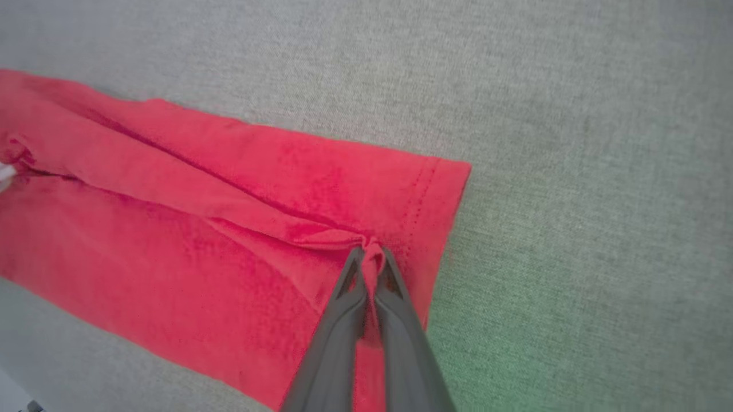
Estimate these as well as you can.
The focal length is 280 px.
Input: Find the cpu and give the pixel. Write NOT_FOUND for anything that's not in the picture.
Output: NOT_FOUND
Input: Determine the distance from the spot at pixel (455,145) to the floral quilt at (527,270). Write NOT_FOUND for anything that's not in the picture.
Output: NOT_FOUND
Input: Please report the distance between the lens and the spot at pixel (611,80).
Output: 126 millimeters
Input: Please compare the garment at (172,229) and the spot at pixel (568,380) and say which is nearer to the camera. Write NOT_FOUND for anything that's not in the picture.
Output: the spot at pixel (568,380)
